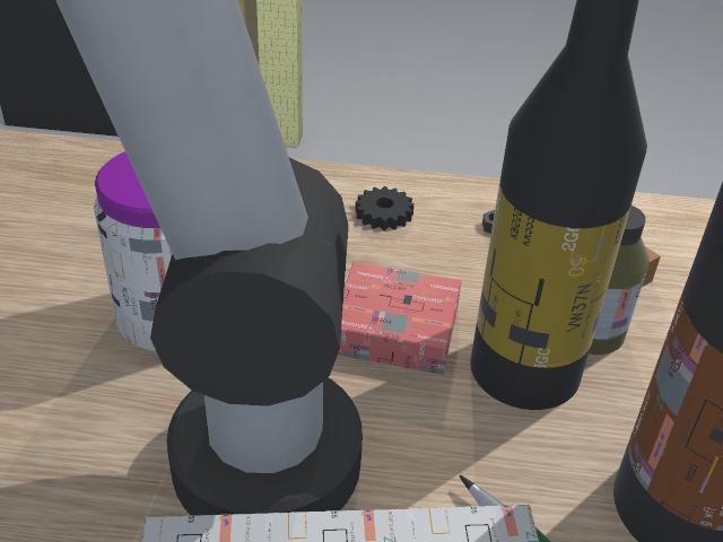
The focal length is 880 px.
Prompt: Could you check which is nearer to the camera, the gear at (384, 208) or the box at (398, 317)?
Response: the box

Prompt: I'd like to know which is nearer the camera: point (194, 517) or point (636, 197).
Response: point (194, 517)

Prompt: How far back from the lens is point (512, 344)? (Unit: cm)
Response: approximately 55.0 cm

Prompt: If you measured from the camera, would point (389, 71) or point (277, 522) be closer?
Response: point (277, 522)

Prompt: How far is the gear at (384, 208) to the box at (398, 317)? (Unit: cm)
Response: approximately 15.0 cm

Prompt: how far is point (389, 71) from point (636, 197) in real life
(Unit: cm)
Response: approximately 212.0 cm

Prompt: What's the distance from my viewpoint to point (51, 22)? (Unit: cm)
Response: approximately 225.2 cm

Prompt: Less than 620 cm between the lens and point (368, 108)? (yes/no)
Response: yes

